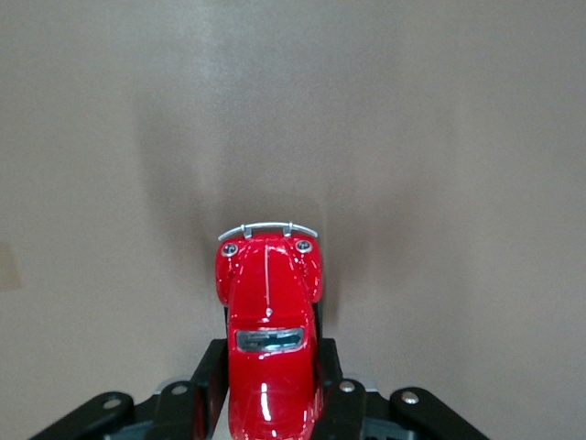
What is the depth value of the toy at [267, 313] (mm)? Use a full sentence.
Along the camera's viewing axis, the toy at [267, 313] is 133 millimeters out.
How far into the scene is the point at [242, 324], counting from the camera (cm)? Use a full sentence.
The distance between the lens and the point at [242, 324] is 13.2 centimeters.
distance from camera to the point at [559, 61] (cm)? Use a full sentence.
From the lens, the point at [559, 61] is about 15.3 centimeters away.
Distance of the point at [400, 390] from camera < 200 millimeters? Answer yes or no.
Yes.
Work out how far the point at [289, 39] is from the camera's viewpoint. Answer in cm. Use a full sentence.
Along the camera's viewing axis, the point at [289, 39] is 14.9 centimeters out.
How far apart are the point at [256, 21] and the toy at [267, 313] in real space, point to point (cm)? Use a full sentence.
The distance from the point at [256, 21] to the toy at [267, 313] is 11.9 centimeters.
